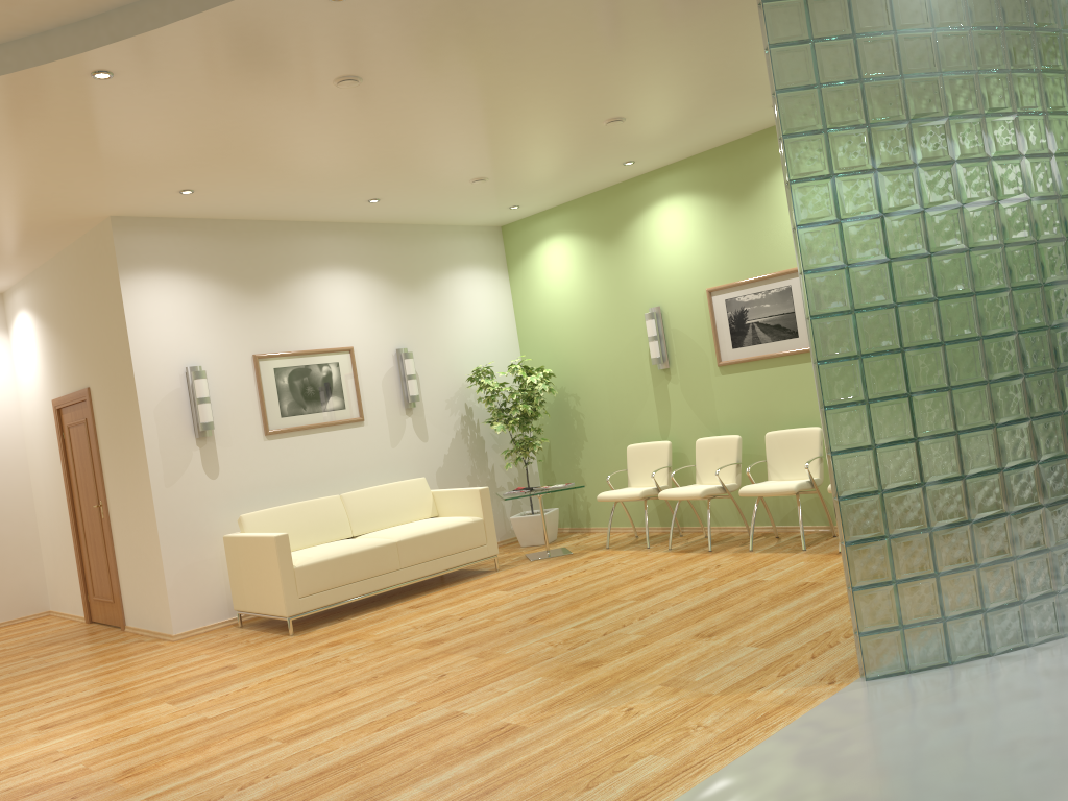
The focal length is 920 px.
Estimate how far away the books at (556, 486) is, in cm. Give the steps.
Edge pixels: (532, 489), (574, 484)
Real size ≈ 38.3 cm
Apparent size = √((574 - 532)² + (489 - 484)²) = 42 px
Depth = focal length · real size / apparent size = 920 · 38.3 / 42 = 839.0 cm
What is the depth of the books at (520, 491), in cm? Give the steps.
Edge pixels: (503, 492), (536, 493)
Real size ≈ 30.4 cm
Apparent size = √((536 - 503)² + (493 - 492)²) = 33 px
Depth = focal length · real size / apparent size = 920 · 30.4 / 33 = 847.5 cm
